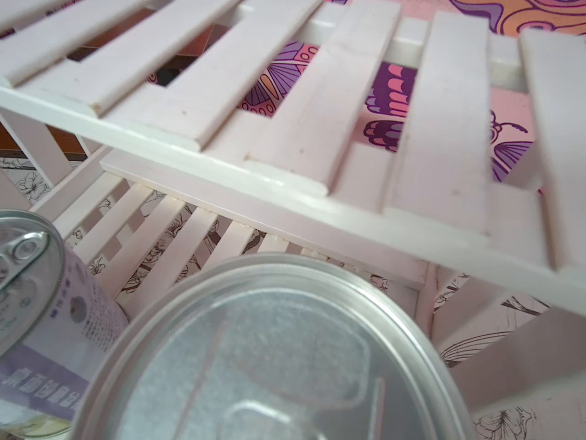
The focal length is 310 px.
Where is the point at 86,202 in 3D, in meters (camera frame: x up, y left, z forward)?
(0.013, 0.164, 0.237)

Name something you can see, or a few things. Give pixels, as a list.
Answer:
- watermelon-labelled can (275,378)

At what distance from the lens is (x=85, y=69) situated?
88mm

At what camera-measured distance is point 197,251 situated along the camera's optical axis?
22.9 centimetres

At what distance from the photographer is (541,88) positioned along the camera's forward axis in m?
0.092

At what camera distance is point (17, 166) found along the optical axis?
0.446m

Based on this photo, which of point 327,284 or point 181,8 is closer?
point 327,284

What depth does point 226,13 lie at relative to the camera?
0.120 m

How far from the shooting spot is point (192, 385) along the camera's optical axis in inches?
2.77

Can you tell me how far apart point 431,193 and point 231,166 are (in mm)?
43

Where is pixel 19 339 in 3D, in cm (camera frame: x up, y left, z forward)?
(-4.0, 9.7, 10.5)

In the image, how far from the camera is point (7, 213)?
136mm

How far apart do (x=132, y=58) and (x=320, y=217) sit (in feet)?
0.247

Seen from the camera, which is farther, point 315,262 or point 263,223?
point 263,223

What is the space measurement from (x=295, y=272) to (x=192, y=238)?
16.7 cm

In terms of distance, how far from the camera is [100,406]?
66 millimetres

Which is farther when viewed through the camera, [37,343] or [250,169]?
[37,343]

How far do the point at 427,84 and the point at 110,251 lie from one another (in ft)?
0.773
